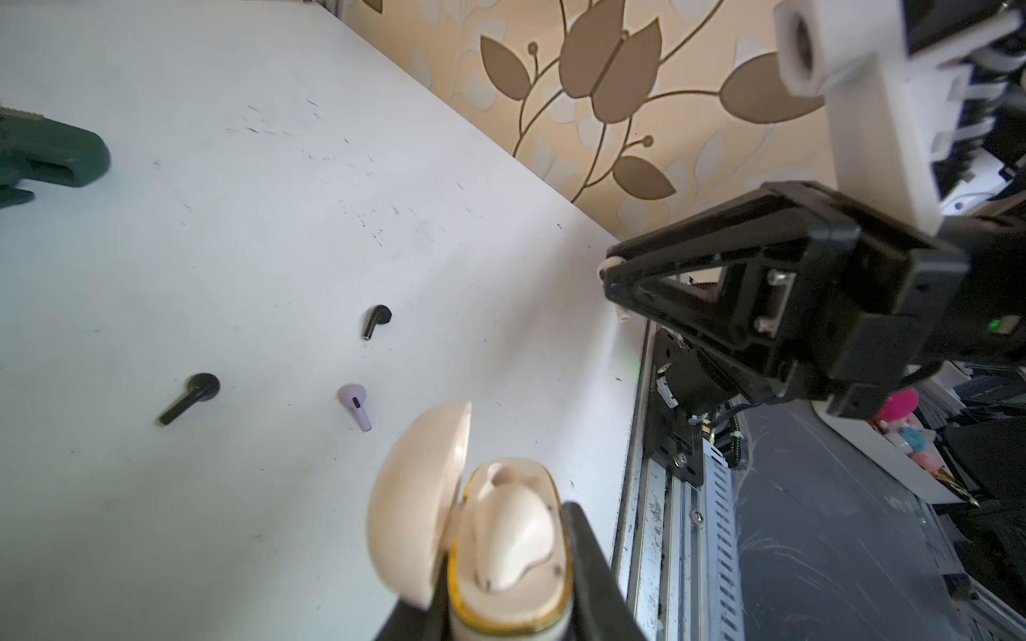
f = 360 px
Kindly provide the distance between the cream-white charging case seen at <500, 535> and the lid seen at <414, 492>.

Around 2 cm.

